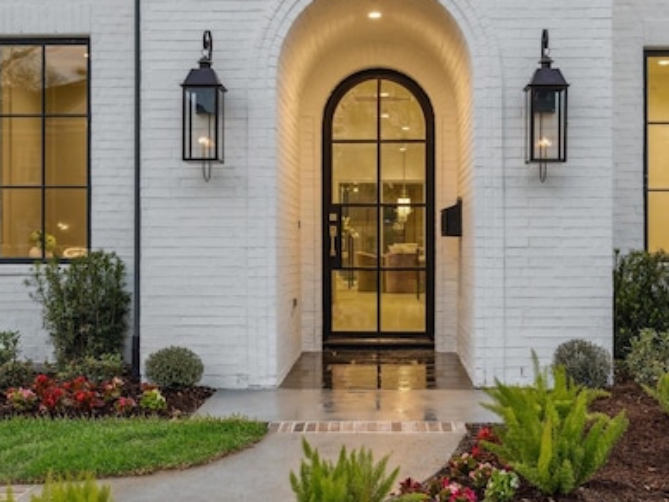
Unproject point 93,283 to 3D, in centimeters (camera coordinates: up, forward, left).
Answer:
(-30, 716, 218)

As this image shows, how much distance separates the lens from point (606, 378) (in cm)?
625

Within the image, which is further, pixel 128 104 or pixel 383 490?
pixel 128 104

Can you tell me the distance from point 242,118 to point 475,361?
290 cm

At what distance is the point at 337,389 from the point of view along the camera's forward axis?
6689 mm

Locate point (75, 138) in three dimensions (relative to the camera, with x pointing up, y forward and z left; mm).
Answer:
(1112, 7772, 2563)

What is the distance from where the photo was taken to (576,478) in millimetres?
3706

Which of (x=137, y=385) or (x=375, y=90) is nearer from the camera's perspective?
(x=137, y=385)

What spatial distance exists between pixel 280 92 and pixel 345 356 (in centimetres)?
294

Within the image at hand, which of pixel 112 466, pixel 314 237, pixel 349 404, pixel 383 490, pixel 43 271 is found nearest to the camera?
pixel 383 490

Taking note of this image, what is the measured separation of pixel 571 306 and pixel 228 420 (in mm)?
3026

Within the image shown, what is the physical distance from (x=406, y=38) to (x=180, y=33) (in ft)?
8.45

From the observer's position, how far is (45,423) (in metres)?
5.47

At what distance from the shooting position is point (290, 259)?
25.4 ft

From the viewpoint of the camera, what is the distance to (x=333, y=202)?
895 centimetres

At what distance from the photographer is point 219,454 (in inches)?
187

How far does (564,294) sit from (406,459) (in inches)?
101

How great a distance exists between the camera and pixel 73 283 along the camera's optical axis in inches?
281

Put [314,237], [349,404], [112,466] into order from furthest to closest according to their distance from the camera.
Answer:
1. [314,237]
2. [349,404]
3. [112,466]

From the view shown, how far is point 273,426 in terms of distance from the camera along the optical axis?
5456 millimetres

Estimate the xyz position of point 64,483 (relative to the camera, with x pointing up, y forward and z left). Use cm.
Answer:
(-93, 317, 108)

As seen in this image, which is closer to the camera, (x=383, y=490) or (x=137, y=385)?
(x=383, y=490)

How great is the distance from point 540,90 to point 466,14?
95 cm
